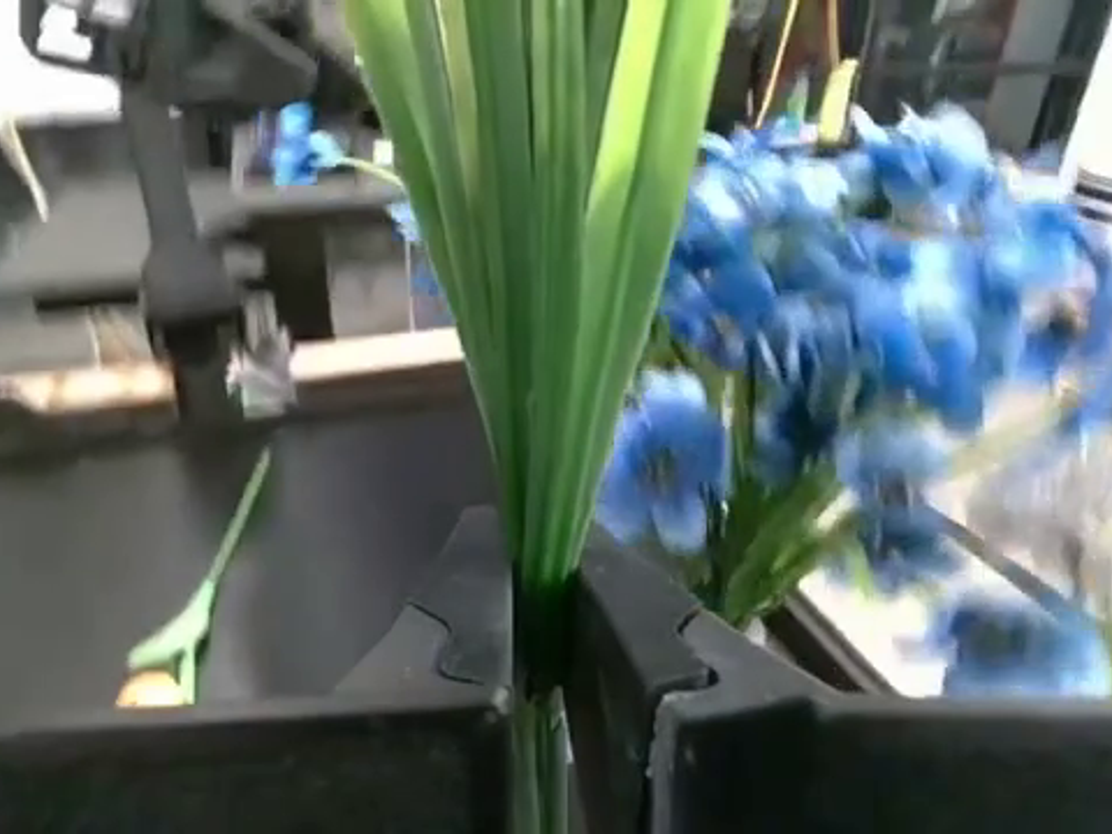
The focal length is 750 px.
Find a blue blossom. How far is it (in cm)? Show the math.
Pixel: (663, 483)
Edge pixels: (651, 529), (694, 375)
Size in pixels = √((694 - 651)² + (529 - 375)²) = 160 px
Real size ≈ 3.5 cm
Distance = focal length · real size / size in pixels = 750 · 3.5 / 160 = 16.4 cm
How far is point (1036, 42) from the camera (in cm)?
306.4
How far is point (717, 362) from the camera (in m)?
0.188
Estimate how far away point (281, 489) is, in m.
0.626
